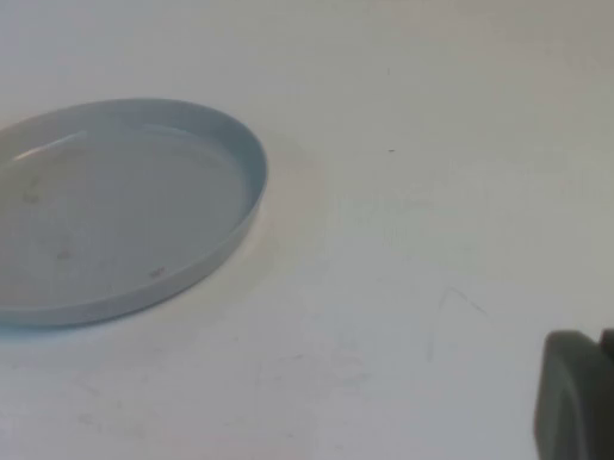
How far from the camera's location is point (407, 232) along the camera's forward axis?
374mm

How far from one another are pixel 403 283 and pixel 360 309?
0.088ft

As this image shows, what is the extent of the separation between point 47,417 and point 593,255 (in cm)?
25.8

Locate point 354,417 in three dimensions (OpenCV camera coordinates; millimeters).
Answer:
(19, 74, 283)

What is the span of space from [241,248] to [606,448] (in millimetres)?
299

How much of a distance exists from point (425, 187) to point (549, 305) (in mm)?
108

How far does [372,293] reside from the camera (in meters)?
0.34

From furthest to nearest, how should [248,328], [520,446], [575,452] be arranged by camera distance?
[248,328] → [520,446] → [575,452]

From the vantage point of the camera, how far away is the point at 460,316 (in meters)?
0.32

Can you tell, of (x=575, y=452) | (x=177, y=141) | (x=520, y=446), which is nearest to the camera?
(x=575, y=452)

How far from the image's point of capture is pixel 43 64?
22.29 inches

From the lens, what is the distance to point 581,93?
0.48m

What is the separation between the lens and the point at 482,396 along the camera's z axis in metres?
0.29

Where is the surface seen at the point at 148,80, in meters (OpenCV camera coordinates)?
(-0.115, -0.109, 0.534)

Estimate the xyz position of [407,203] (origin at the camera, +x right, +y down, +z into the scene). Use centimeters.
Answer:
(5.5, -1.5, 39.5)

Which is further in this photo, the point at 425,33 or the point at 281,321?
the point at 425,33

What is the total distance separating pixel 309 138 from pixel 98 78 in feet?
0.61

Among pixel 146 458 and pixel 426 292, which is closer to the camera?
pixel 146 458

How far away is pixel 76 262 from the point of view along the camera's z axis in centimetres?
36.4

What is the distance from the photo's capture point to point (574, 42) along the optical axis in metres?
0.54

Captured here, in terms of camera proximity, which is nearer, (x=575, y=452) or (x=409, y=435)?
(x=575, y=452)

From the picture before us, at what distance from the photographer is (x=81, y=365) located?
0.32 metres

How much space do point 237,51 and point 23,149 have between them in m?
0.19
